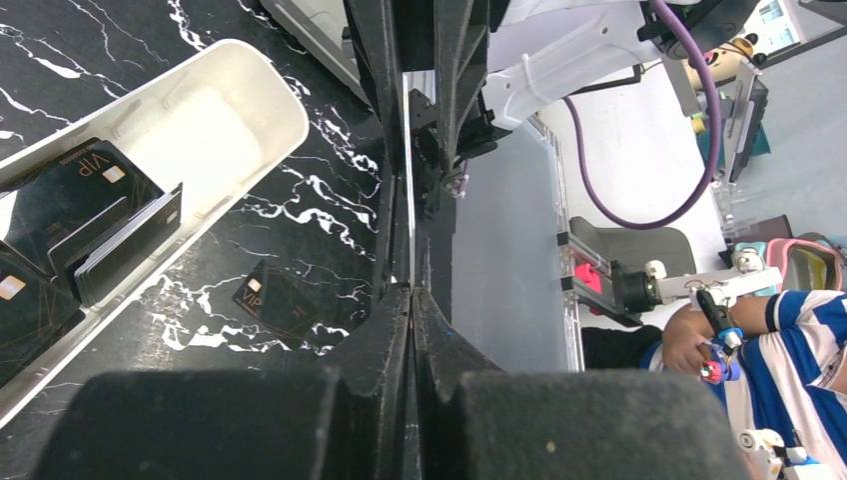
Suppose a robot must pull the black credit card at column 57, row 197, not push it, so it lines up with the image centre. Which side of the black credit card at column 57, row 197 should the gripper hold, right or left? Answer: right
In the camera image, which one lacks the other on its left side: the dark card at column 269, row 297 or the black credit card at column 57, row 197? Answer: the black credit card
In an image editor, if I drag the gripper horizontally until it overlaps the dark card at column 269, row 297, which direction, left or right, do I drag? Answer: left
With fake shallow focus locked on the nearest part of the scene, which of the dark card at column 269, row 297 or the black credit card at column 57, row 197 would look crisper? Answer: the black credit card
Would turning the camera to the right make the white tray at column 207, row 125 drift toward the edge of the frame? Answer: yes
With focus locked on the black credit card at column 57, row 197, does the dark card at column 269, row 297 sit in front of the focus or behind the focus? Answer: behind the focus
